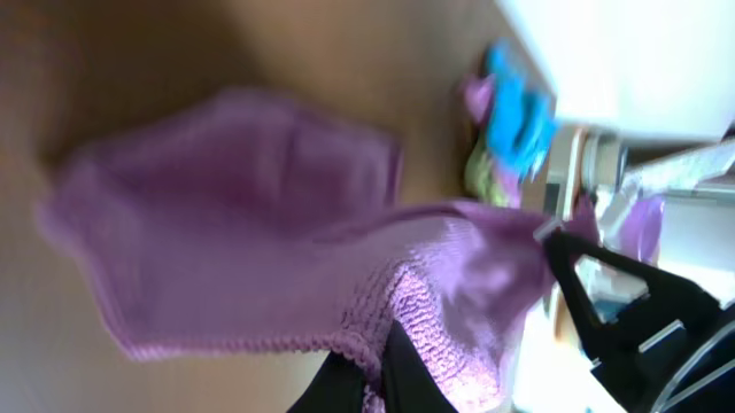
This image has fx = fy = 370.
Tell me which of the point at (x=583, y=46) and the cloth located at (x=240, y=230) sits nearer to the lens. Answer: the cloth located at (x=240, y=230)
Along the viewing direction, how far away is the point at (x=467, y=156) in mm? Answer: 532 millimeters
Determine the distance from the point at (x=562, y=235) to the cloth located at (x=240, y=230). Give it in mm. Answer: 207 millimeters
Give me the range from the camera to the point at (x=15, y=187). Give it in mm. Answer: 161 millimeters
